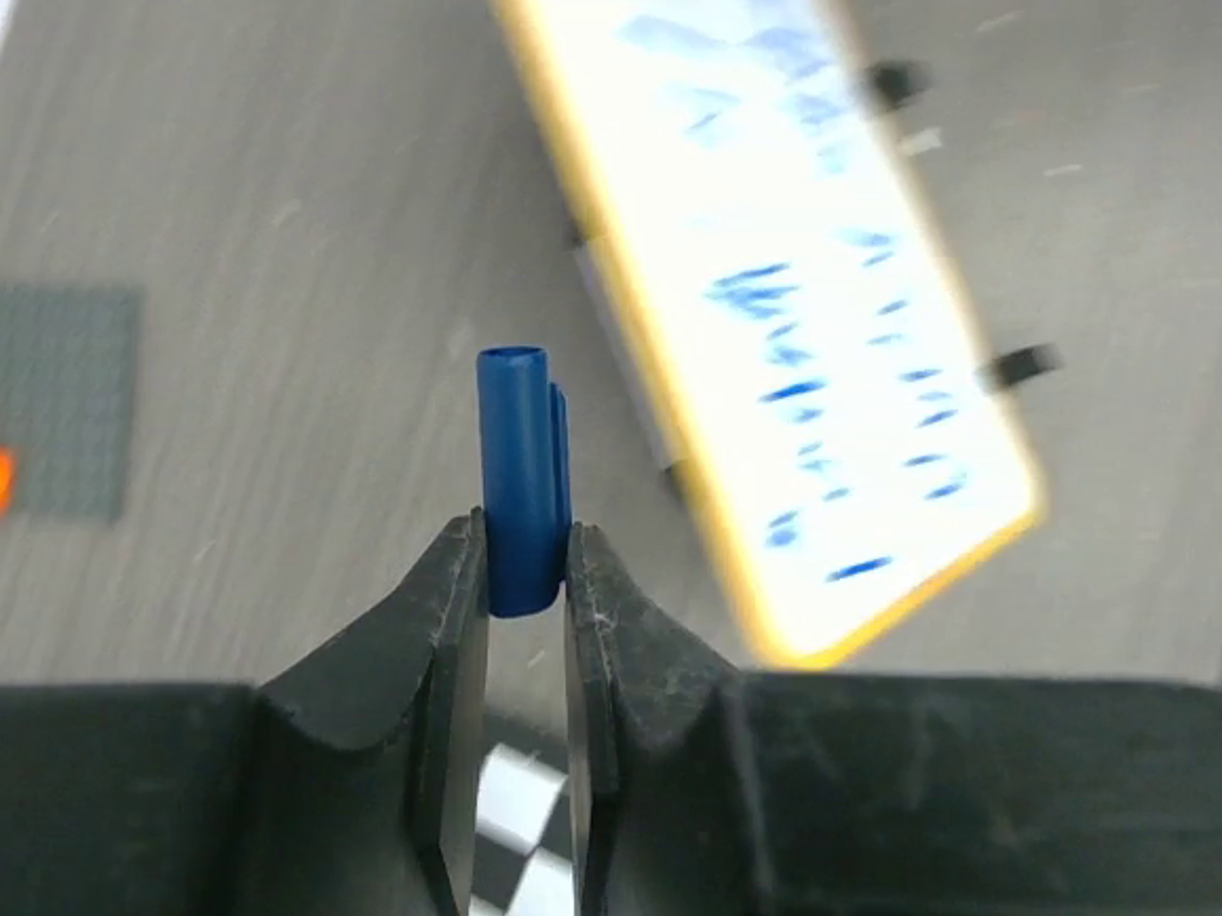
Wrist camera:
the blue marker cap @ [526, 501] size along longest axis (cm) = 4.2
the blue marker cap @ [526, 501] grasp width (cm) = 1.3
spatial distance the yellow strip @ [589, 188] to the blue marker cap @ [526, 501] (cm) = 15.6
